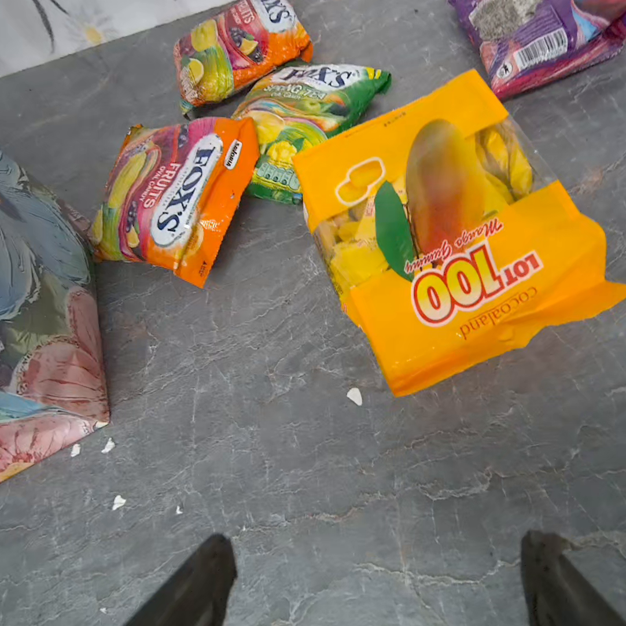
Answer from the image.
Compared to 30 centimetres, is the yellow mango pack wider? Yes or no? No.
